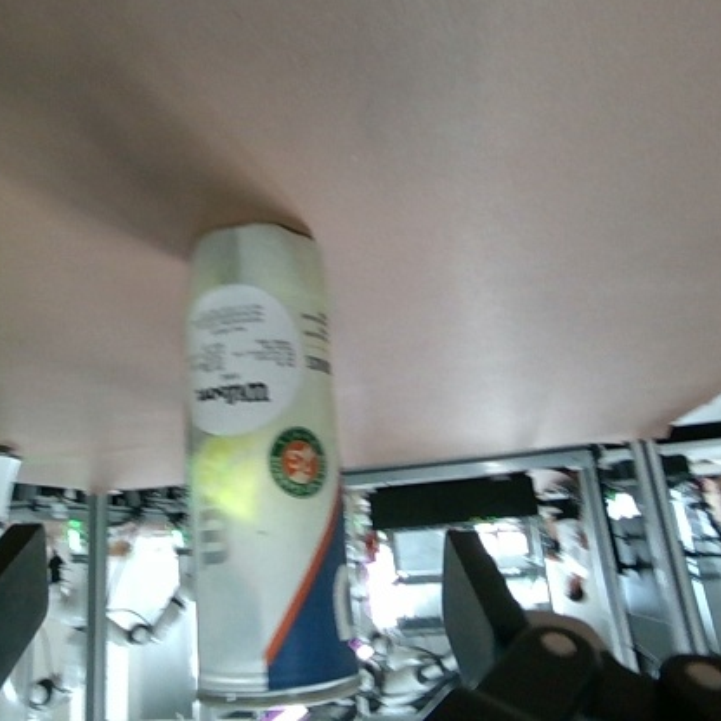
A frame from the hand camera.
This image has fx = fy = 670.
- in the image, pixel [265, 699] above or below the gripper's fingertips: below
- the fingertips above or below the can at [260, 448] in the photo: below
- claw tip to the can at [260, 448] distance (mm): 128
